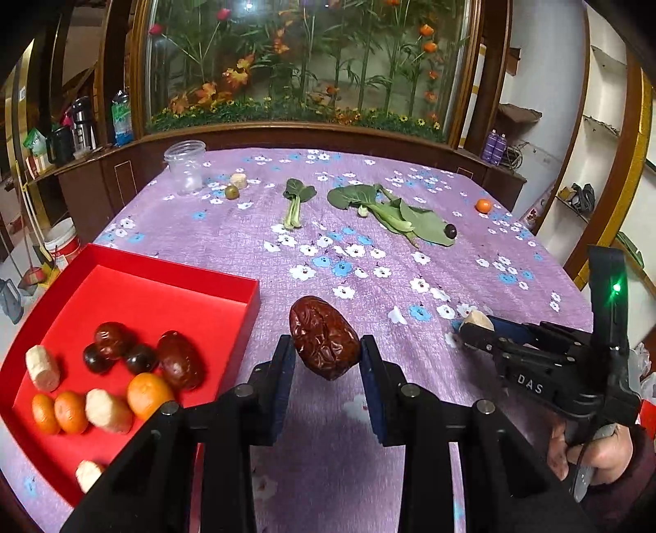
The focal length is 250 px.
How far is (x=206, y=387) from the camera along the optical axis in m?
0.159

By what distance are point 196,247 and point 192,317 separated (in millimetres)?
112

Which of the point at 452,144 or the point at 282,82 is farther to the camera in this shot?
the point at 452,144

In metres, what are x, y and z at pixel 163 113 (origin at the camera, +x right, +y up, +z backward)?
(-0.872, 0.869, -0.920)

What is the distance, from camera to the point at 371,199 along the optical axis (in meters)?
0.390

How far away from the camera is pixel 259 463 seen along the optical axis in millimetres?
127

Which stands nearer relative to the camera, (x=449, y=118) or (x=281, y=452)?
(x=281, y=452)

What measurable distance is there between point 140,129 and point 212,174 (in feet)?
3.424

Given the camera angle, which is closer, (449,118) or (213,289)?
(213,289)

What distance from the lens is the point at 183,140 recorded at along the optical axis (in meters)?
0.990

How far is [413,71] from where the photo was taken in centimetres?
99.5

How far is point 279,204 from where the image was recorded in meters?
0.375

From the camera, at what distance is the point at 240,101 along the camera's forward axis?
995 millimetres

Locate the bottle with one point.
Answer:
(121, 119)

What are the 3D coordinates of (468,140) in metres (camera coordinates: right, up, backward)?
(0.937, 0.900, -1.299)

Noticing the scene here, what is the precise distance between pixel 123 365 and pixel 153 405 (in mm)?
67

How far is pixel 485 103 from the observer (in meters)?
1.075

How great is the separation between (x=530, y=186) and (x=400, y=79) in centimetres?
109.1
